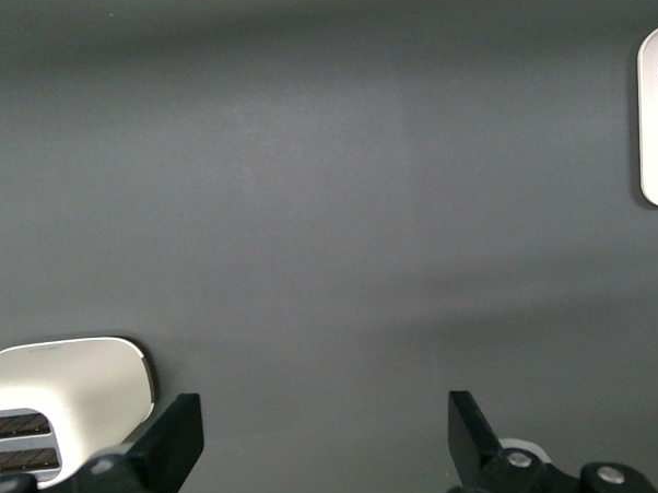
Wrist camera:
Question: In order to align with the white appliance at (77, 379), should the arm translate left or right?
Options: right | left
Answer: left

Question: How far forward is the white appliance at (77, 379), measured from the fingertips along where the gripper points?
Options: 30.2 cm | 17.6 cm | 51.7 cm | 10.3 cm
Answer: 30.2 cm

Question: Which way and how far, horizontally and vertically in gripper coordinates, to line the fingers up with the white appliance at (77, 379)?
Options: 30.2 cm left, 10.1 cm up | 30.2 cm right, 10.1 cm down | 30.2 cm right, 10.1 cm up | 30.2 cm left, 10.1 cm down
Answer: 30.2 cm left, 10.1 cm down

